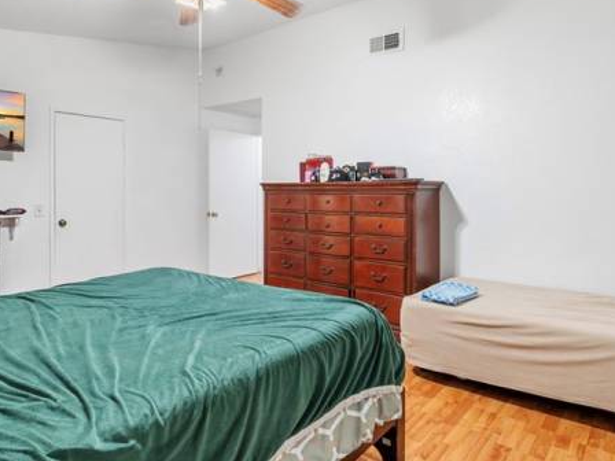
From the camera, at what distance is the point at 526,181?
3383mm

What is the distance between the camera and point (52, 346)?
5.11ft

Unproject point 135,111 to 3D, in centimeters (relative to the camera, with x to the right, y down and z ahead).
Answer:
(-196, -136, 483)

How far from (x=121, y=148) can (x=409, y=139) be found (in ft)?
10.2

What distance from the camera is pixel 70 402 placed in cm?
117

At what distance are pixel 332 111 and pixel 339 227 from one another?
1.28 metres

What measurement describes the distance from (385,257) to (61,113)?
3533 mm

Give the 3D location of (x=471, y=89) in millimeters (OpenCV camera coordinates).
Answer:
(1293, -1135, 3538)

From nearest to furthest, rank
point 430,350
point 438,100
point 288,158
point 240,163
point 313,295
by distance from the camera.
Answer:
point 313,295, point 430,350, point 438,100, point 288,158, point 240,163

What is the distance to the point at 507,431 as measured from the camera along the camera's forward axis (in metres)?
2.50

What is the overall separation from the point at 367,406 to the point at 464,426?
97cm

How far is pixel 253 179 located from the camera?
6.07 meters

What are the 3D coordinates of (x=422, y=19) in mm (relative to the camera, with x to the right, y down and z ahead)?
(966, -1806, 3704)

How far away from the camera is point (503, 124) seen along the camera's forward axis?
343 cm

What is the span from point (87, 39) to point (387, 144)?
130 inches

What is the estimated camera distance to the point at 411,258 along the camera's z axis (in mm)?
3404

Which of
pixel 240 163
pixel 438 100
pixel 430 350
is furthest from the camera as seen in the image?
pixel 240 163

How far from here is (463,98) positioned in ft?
11.8

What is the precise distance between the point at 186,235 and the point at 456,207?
10.5ft

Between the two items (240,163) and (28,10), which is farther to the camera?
(240,163)

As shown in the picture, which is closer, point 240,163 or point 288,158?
point 288,158

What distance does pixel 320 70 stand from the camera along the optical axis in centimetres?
438

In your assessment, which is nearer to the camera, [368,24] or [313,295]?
[313,295]
